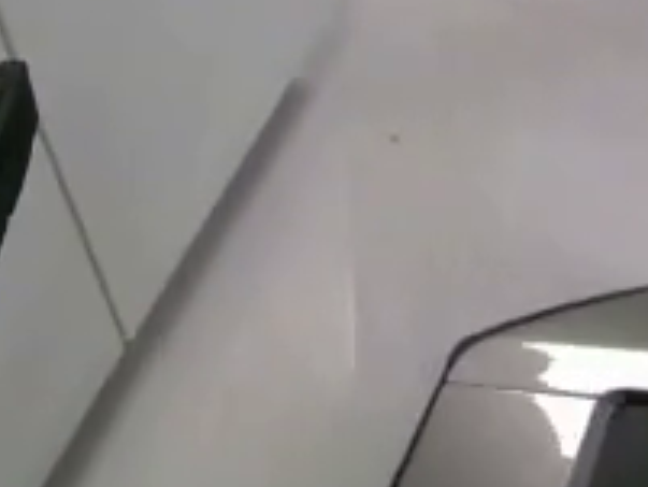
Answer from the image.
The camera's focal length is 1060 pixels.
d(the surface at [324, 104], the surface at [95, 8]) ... 483 millimeters
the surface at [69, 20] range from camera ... 579 millimeters
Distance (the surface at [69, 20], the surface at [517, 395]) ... 337 millimeters
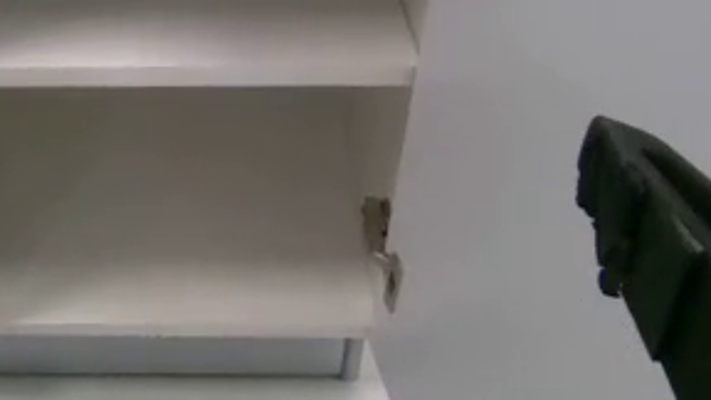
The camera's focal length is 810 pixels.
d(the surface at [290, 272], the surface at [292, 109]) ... 218 millimeters
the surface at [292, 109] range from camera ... 912 millimeters
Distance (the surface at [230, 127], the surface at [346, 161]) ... 134 millimeters
